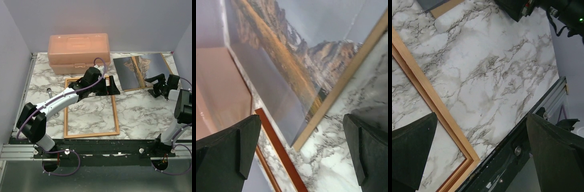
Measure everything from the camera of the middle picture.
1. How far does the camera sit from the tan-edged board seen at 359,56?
about 12 cm
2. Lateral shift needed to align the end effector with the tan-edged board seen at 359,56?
right 4 cm
